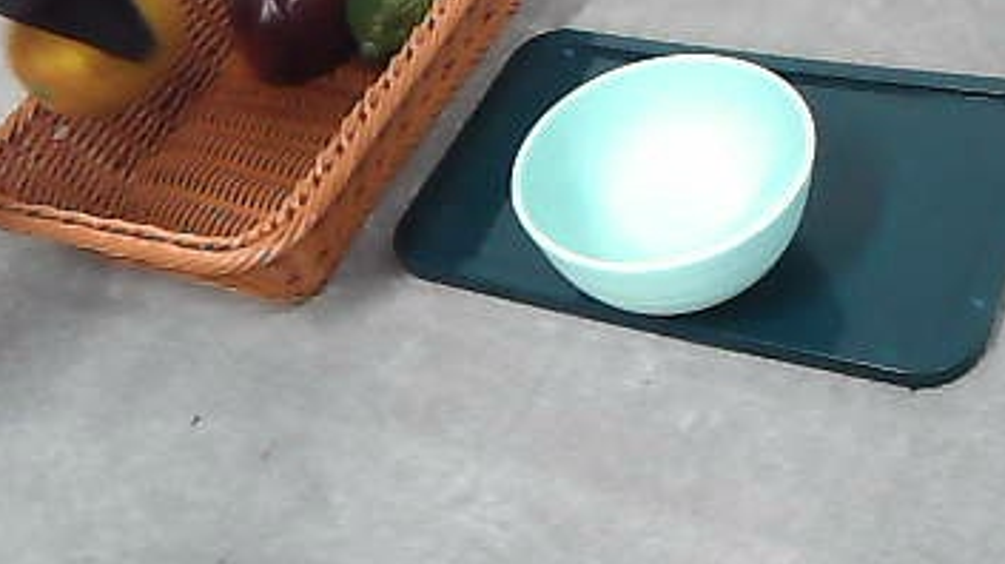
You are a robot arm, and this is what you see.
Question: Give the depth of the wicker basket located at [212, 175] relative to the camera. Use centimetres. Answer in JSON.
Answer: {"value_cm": 63.8}

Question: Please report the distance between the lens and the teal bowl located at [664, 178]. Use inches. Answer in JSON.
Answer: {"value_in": 21.8}

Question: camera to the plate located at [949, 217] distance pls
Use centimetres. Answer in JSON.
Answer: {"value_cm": 52.2}

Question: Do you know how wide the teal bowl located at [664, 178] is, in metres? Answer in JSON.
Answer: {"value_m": 0.120}

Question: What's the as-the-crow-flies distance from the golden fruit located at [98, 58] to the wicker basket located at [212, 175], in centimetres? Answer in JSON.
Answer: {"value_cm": 8.6}

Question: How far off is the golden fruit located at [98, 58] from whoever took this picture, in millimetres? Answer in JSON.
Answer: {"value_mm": 566}

